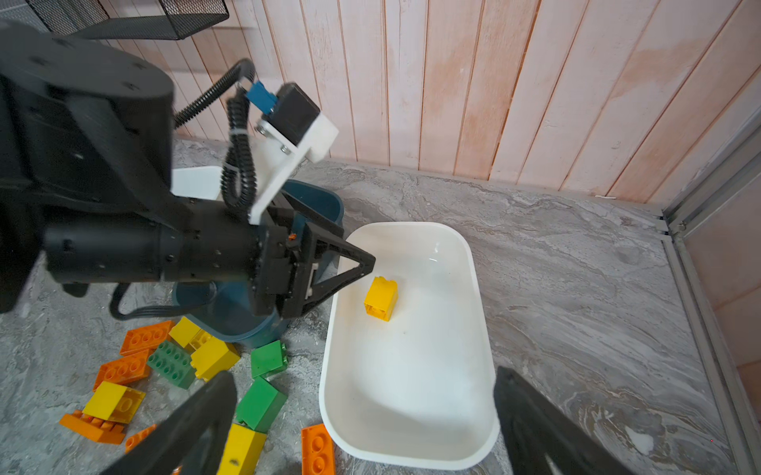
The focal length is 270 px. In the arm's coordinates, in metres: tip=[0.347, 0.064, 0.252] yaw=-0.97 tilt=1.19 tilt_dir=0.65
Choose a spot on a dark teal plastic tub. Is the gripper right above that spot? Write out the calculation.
Dark teal plastic tub: at (226, 319)
Spot straight below the gripper: (387, 443)
Offset right in the image ≈ -0.225 m
Offset up in the image ≈ 0.144 m
Image right, in the arm's axes = (cos(yaw), sin(yaw)) = (cos(-0.97), sin(-0.97)) = (0.565, -0.825)
Image up, in the arm's axes = (-sin(yaw), cos(yaw)) = (0.825, 0.565)
Move = offset right × image right + offset up × image up = -0.225 × (0.565, -0.825) + 0.144 × (0.825, 0.565) = (-0.008, 0.267) m
Goal = tip + move = (0.347, 0.064) + (-0.008, 0.267) = (0.339, 0.331) m
Length of the move = √((-0.008)² + 0.267²) = 0.267 m
Lined up (within 0.02 m)? 0.267 ≥ 0.02, so no
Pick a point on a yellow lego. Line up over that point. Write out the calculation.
Yellow lego: at (115, 401)
Spot straight below the gripper: (387, 443)
Offset right in the image ≈ -0.314 m
Offset up in the image ≈ 0.044 m
Image right, in the arm's axes = (cos(yaw), sin(yaw)) = (cos(-0.97), sin(-0.97)) = (0.565, -0.825)
Image up, in the arm's axes = (-sin(yaw), cos(yaw)) = (0.825, 0.565)
Move = offset right × image right + offset up × image up = -0.314 × (0.565, -0.825) + 0.044 × (0.825, 0.565) = (-0.141, 0.284) m
Goal = tip + move = (0.347, 0.064) + (-0.141, 0.284) = (0.206, 0.348) m
Length of the move = √((-0.141)² + 0.284²) = 0.317 m
Lined up already (within 0.02 m)? 0.317 ≥ 0.02, so no
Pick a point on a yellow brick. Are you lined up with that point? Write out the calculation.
Yellow brick: at (244, 444)
Spot straight below the gripper: (387, 443)
Offset right in the image ≈ -0.144 m
Offset up in the image ≈ 0.004 m
Image right, in the arm's axes = (cos(yaw), sin(yaw)) = (cos(-0.97), sin(-0.97)) = (0.565, -0.825)
Image up, in the arm's axes = (-sin(yaw), cos(yaw)) = (0.825, 0.565)
Move = offset right × image right + offset up × image up = -0.144 × (0.565, -0.825) + 0.004 × (0.825, 0.565) = (-0.078, 0.121) m
Goal = tip + move = (0.347, 0.064) + (-0.078, 0.121) = (0.269, 0.185) m
Length of the move = √((-0.078)² + 0.121²) = 0.144 m
Lined up (within 0.02 m)? 0.144 ≥ 0.02, so no
